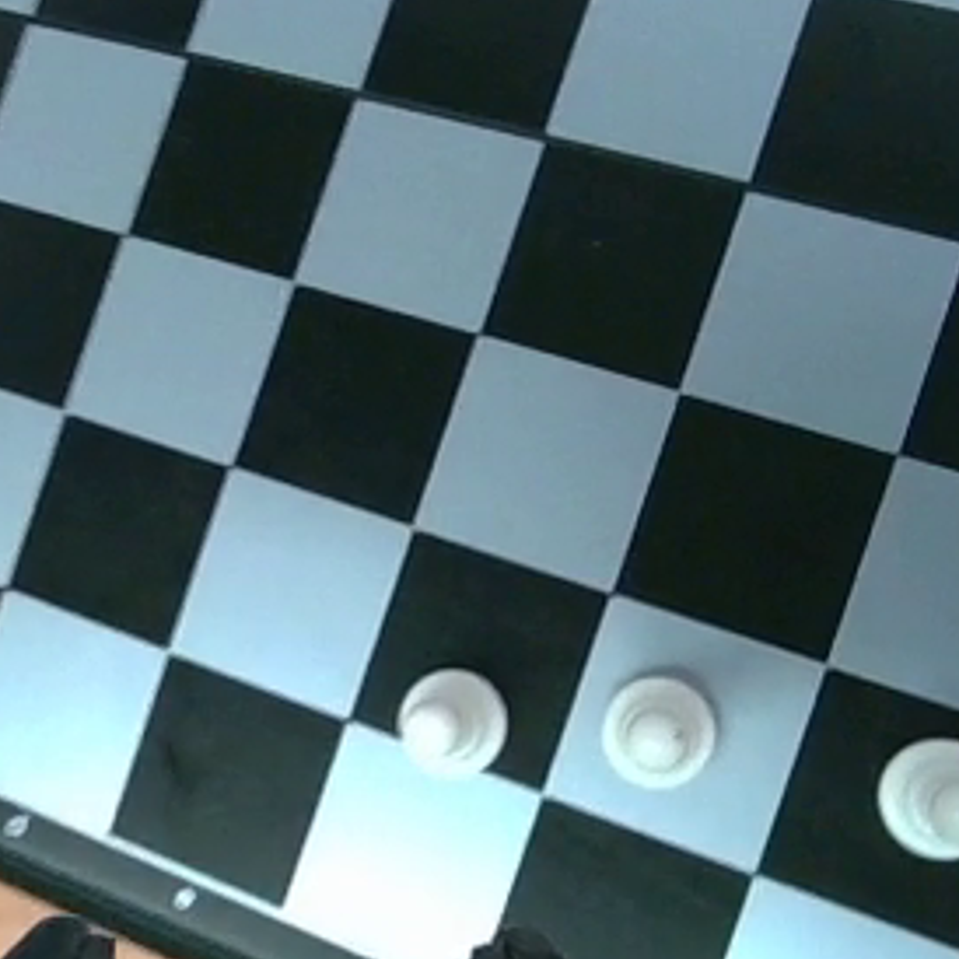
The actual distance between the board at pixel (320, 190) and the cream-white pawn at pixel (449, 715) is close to 9 cm.
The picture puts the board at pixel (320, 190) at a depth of 22 cm.
